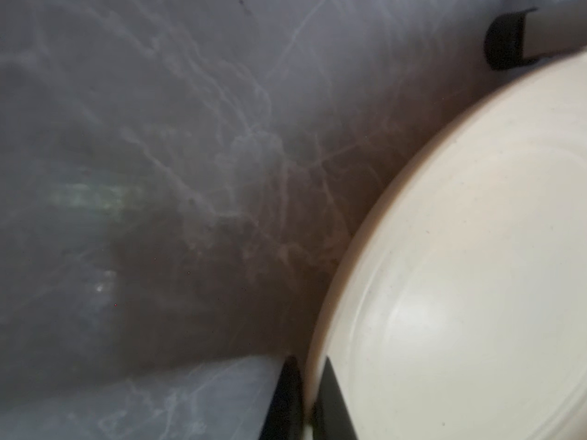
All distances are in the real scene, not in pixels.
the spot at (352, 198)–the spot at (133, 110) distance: 64 millimetres.
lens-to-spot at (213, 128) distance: 82 millimetres.
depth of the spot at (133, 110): 76 millimetres.
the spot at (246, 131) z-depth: 84 millimetres.
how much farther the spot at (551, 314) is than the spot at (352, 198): 37 millimetres.
